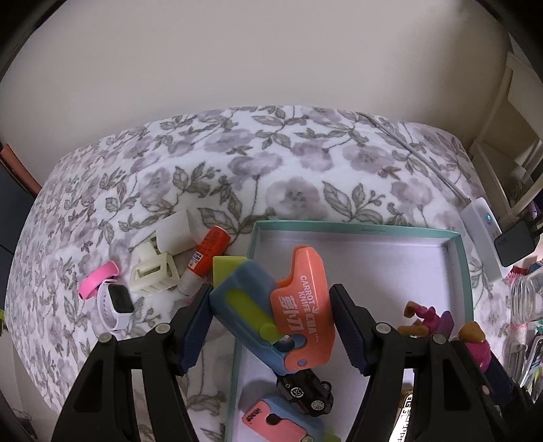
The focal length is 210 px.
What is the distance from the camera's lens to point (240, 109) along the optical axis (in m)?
0.339

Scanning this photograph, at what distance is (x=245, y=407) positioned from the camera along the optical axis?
0.461 ft

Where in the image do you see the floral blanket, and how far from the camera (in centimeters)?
(272, 163), 26.3 centimeters

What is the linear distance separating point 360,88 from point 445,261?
12.40 inches

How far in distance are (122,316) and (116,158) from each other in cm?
34.2

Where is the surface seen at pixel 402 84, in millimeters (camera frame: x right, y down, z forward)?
(242, -274, 250)

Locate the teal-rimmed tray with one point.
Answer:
[463, 272]

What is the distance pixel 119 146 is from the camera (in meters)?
0.360

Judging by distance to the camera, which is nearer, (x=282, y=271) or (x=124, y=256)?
(x=282, y=271)

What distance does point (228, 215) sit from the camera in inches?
9.23

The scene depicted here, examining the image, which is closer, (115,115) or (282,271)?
(282,271)

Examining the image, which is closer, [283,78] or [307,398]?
[307,398]

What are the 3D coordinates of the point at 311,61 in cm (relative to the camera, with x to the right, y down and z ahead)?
(6.9, -29.2, 26.1)

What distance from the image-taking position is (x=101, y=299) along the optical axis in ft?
0.600

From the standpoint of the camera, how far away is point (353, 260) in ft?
0.636

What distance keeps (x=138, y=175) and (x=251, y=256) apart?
0.860 ft

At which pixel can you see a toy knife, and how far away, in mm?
(272, 313), 101 mm

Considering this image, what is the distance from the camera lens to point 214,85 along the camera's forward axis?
1.032 ft

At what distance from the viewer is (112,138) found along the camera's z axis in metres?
0.394

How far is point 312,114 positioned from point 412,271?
0.936ft
